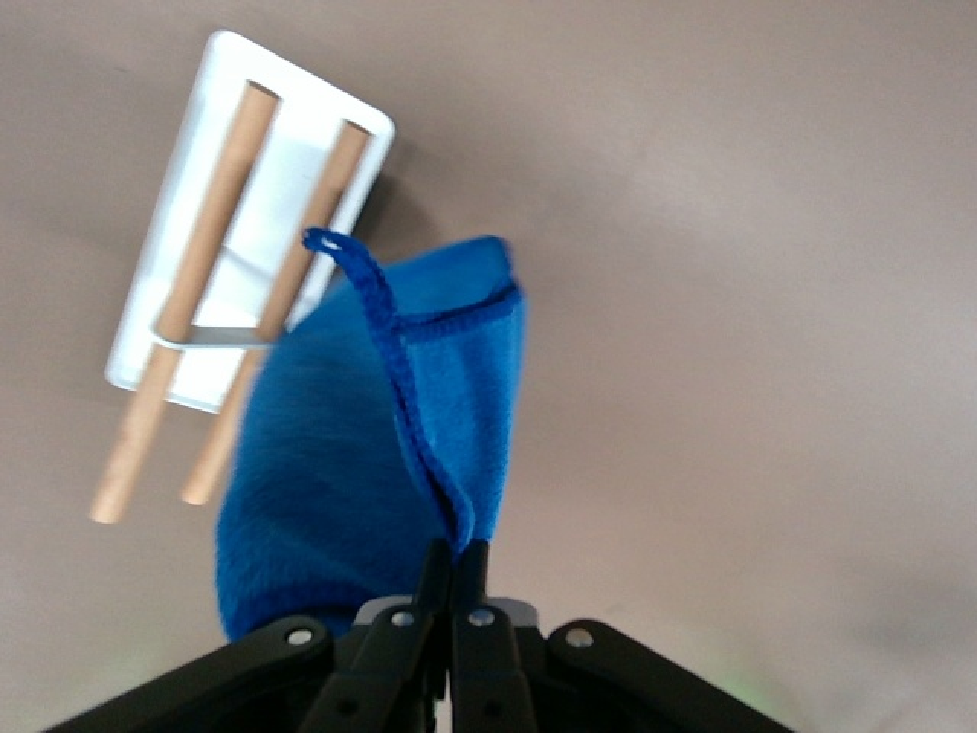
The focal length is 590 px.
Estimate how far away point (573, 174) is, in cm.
41.3
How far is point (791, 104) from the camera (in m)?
0.426
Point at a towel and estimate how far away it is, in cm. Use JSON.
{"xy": [371, 454], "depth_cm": 20.4}
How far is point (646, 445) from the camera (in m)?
0.564
